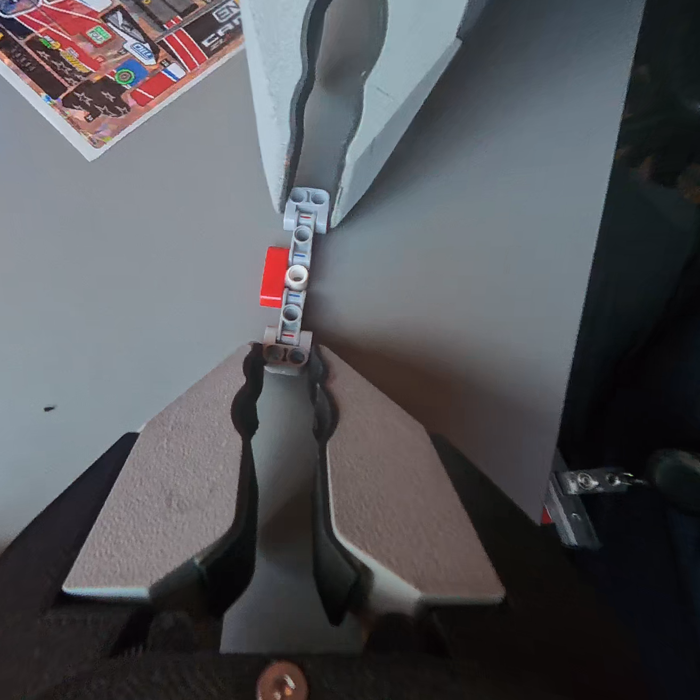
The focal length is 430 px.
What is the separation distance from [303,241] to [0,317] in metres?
0.115

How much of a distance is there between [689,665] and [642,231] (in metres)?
0.248

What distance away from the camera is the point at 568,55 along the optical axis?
219 mm

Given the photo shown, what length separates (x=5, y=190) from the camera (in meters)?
0.157

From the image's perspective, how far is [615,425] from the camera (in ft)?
0.885

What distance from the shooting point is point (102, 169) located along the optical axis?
0.167m

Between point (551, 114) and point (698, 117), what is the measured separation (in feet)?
0.452

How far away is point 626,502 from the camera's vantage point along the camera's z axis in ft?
0.751

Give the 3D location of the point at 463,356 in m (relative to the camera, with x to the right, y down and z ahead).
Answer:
(0.039, 0.004, 0.164)

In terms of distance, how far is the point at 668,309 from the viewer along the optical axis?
0.995ft

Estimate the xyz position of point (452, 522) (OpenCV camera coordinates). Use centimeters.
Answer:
(1.7, 3.1, 7.6)

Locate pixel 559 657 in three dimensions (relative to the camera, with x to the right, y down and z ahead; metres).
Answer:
(0.027, 0.041, 0.058)

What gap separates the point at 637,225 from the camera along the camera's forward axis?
12.70 inches

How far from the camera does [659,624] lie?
0.654 feet

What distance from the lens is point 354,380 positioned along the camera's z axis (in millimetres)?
114

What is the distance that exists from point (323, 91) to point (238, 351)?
13.2 centimetres

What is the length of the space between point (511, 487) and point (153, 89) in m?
0.211
